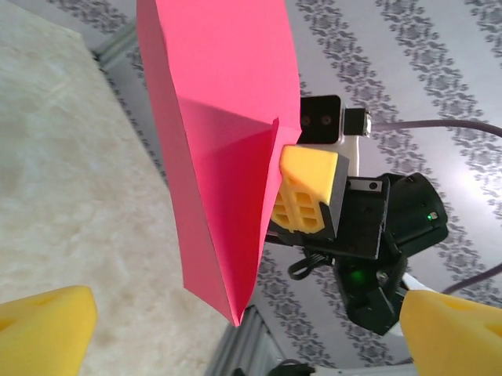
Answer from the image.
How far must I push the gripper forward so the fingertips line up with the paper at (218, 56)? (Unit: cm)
7.6 cm
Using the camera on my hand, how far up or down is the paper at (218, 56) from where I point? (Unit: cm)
up by 6.6 cm
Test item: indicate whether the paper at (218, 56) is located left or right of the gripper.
left
